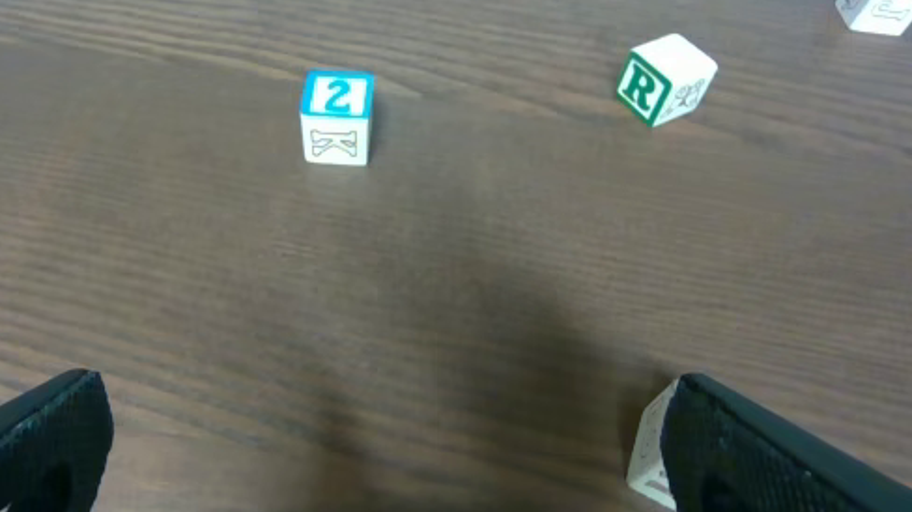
**Give the horizontal offset in the image from the fingertips to the cube seen at (x=337, y=90).**
Close to 19 millimetres left.

**remaining gripper advance to the cube seen at (x=337, y=90)?**
185 millimetres in the pointing direction.

